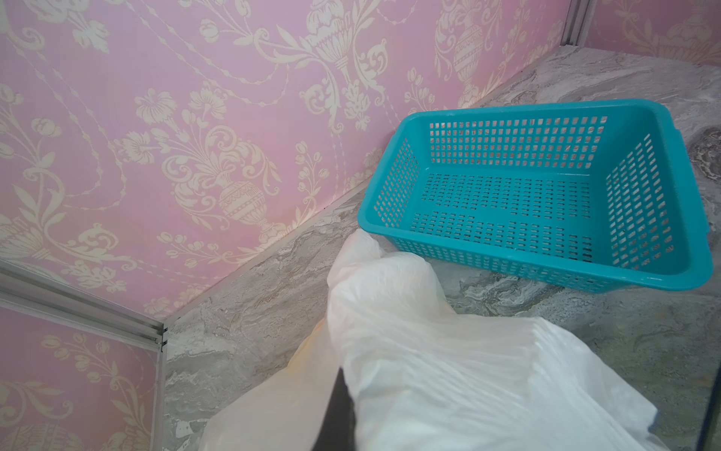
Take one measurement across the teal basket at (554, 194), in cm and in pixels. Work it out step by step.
Physical size ~ 25.6 cm
Opposite edges: (531, 105), (536, 279)
Size in pixels = sqrt((536 - 531)**2 + (279 - 105)**2) = 174 px
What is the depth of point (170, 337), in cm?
50.9
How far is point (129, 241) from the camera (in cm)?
44.5
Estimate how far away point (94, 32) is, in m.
0.298
